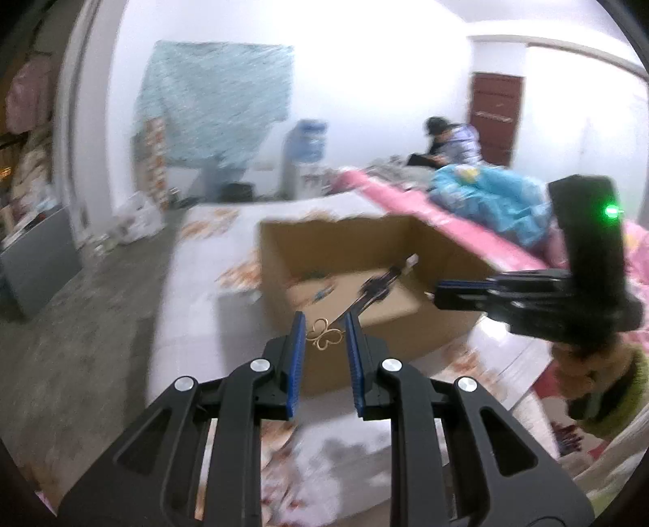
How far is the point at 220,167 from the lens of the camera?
189.2cm

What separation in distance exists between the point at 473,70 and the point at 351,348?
384.0 cm

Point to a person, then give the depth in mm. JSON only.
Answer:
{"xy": [446, 142], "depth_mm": 1714}

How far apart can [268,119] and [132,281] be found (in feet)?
5.486

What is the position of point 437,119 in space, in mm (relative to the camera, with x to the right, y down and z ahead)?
(897, -1114, 1634)

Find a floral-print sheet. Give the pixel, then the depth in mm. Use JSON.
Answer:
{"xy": [194, 284], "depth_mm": 374}

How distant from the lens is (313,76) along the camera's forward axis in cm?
178.6

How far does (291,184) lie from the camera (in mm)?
2187

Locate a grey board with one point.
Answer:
[36, 264]

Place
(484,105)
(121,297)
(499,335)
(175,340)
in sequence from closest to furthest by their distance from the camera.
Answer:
(175,340), (499,335), (121,297), (484,105)

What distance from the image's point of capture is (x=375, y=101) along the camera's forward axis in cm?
206.0

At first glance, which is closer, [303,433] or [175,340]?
[303,433]

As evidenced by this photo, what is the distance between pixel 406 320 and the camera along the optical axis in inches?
8.81

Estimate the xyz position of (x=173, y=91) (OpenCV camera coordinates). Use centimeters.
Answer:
(-125.2, -136.6, 141.1)

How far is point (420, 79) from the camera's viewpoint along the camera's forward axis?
208.4cm

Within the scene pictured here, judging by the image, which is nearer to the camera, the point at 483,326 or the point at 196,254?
the point at 483,326

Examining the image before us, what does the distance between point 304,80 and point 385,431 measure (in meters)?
2.369

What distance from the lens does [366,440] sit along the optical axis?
7.90 inches

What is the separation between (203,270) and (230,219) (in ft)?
0.832

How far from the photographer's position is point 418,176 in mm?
1035

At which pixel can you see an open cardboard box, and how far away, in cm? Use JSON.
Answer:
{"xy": [406, 320], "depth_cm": 22.3}
